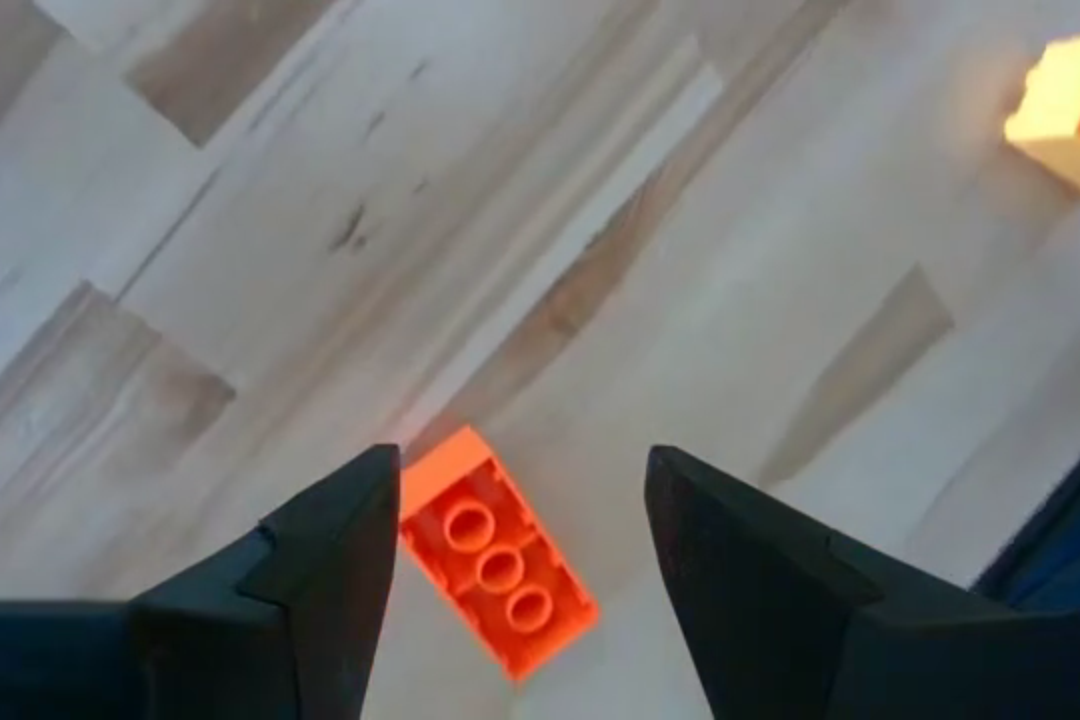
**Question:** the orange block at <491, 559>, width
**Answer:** ~31 millimetres

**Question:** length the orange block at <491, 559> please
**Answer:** ~67 millimetres

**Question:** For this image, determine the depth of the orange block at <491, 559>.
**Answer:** ~173 millimetres

